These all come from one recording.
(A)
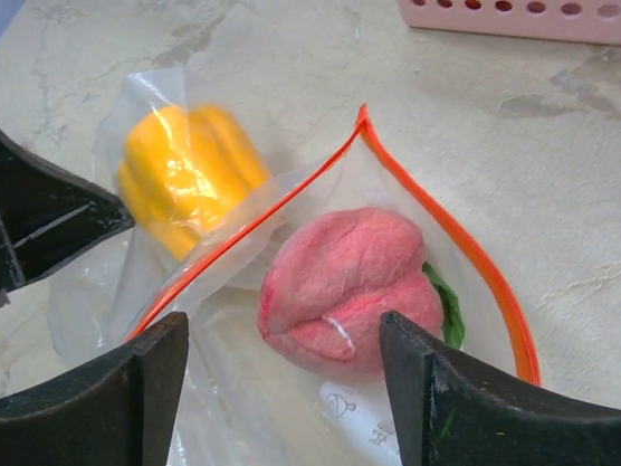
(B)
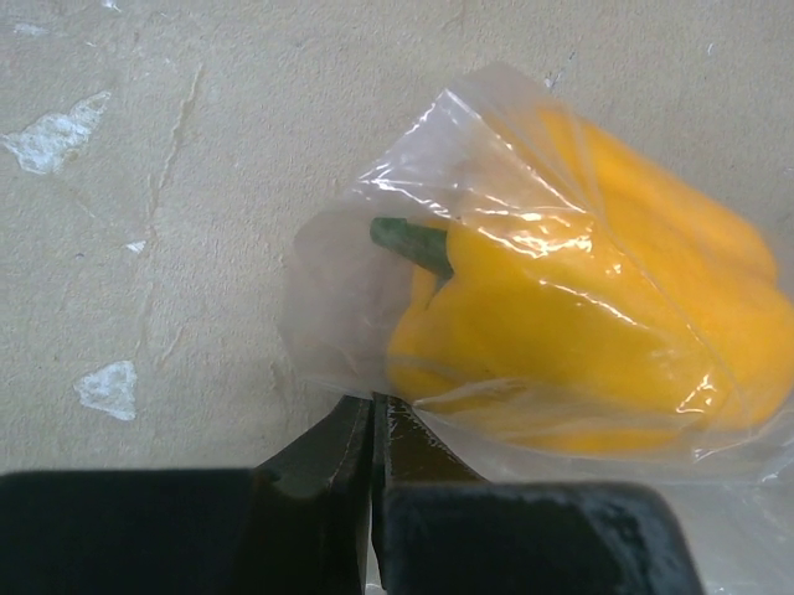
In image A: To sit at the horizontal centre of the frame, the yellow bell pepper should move right.
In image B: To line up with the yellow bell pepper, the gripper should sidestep right.
